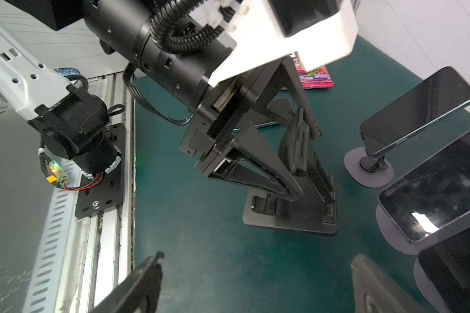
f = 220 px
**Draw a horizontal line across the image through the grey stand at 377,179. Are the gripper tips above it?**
no

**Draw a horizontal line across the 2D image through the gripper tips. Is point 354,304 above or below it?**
below

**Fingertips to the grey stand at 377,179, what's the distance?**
14.5 inches

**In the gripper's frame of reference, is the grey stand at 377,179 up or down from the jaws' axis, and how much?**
down: 5.7 inches

